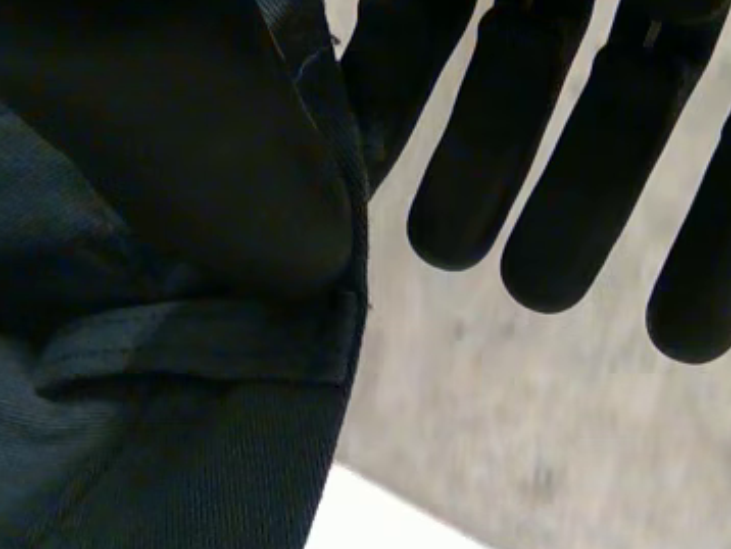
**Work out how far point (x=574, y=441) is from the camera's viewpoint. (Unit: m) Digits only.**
0.589

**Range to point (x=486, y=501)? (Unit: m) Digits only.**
0.621

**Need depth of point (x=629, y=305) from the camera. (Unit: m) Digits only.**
0.569

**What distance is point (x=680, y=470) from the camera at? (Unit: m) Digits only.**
0.558

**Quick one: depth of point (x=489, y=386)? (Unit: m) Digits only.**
0.615

